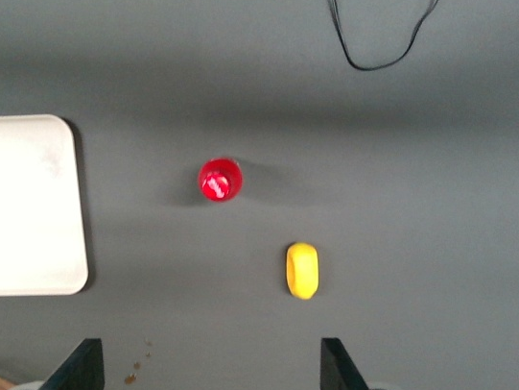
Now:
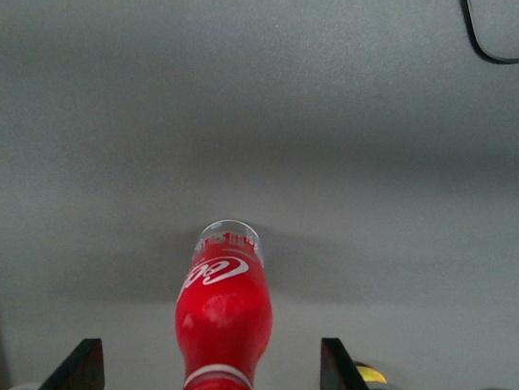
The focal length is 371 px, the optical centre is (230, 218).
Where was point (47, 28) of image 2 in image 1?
[130, 54]
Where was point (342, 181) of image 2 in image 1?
[285, 133]
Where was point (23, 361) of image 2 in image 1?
[103, 245]
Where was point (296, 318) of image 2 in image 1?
[263, 215]
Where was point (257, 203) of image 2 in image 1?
[239, 146]
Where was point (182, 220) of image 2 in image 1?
[198, 156]
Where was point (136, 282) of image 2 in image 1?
[172, 194]
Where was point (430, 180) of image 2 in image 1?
[333, 132]
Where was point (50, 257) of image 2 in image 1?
[124, 179]
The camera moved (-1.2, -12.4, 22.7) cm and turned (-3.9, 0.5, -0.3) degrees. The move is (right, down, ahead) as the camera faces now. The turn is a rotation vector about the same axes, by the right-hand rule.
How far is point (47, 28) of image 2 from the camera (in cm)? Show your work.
In image 1: (130, 54)
Lens distortion: small
Without the rotation = (130, 54) rotated by (3.9, -0.5, 0.3) degrees = (124, 22)
Disparity in x = 124 − 47 = 77 px
Pixels from centre = 124 − 230 = -106 px
Depth = (focal length × move right − pixels from centre × move ahead) / disparity = (371 × (-1.2) − (-106) × 22.7) / 77 = (-445.2 − (-2406.2)) / 77 = 1961 / 77 = 25.5 cm
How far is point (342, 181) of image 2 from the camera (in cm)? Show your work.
In image 1: (285, 133)
Lens distortion: small
Without the rotation = (285, 133) rotated by (3.9, -0.5, 0.3) degrees = (283, 106)
Disparity in y = 106 − 181 = -75 px
Pixels from centre = 106 − 218 = -112 px
Depth = (focal length × move down − pixels from centre × move ahead) / disparity = (371 × (-12.4) − (-112) × 22.7) / (-75) = (-4600.4 − (-2542.4)) / (-75) = -2058 / (-75) = 27.4 cm
